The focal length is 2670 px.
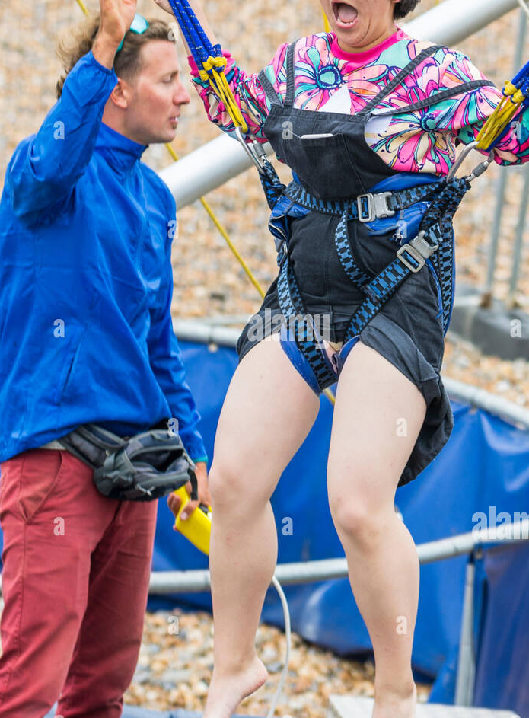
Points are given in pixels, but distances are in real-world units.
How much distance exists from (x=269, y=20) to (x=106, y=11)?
50.6ft

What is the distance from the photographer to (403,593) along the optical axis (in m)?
4.08

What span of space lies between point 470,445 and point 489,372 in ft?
11.9

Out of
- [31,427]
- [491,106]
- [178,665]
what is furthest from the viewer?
[178,665]

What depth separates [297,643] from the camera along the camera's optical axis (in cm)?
965

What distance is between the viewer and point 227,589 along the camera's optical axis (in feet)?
14.1

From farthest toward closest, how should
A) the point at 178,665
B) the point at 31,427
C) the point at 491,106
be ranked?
the point at 178,665 → the point at 31,427 → the point at 491,106

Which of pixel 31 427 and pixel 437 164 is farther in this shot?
pixel 31 427

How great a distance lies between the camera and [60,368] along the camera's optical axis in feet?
16.0

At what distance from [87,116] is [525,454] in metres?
4.72

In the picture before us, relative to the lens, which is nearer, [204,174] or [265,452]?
[265,452]

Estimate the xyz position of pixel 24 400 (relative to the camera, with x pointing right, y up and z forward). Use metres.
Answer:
(-0.44, -0.08, 4.88)

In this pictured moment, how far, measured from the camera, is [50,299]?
483cm

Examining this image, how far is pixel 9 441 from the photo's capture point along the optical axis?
4.88 meters

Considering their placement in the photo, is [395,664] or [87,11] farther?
[87,11]

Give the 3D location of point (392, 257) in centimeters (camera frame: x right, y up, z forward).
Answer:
(19, 15, 405)

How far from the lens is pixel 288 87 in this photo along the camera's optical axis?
411 centimetres

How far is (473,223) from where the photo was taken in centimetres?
1613

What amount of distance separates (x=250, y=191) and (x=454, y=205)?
40.0ft

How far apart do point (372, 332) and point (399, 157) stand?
26 cm

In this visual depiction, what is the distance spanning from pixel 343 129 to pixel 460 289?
10.4 meters

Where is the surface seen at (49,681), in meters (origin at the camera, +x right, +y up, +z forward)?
(-0.39, -0.59, 4.84)

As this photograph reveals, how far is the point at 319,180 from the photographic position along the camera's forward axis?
402 cm
